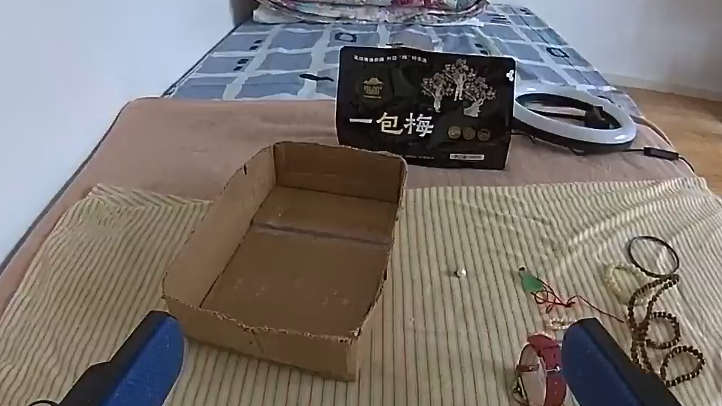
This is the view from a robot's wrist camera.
Can you estimate how wide the cardboard box seen at <281, 275> actually is? No need to be exact. Spell it out.
=> nineteen centimetres
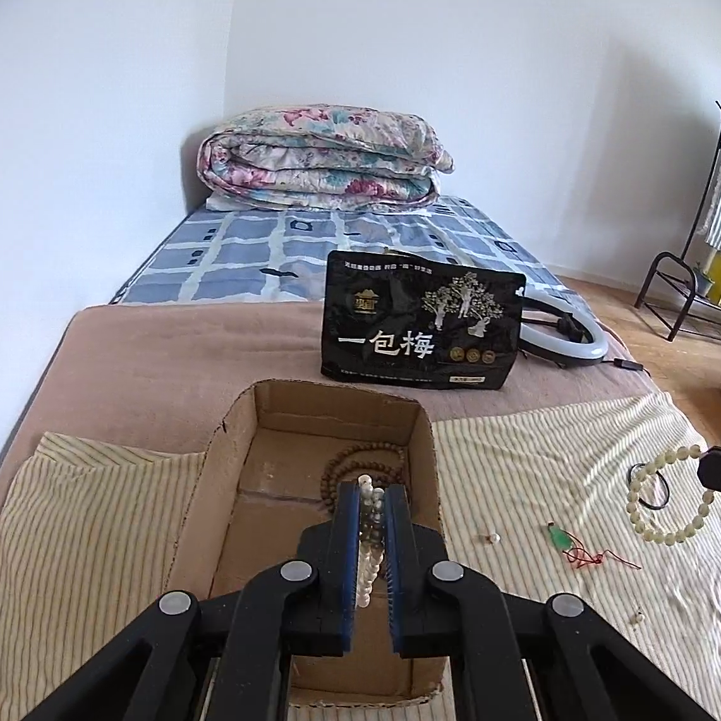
Can you estimate how wide the black snack bag actually is? No need to be exact. Spell it out.
=> fifteen centimetres
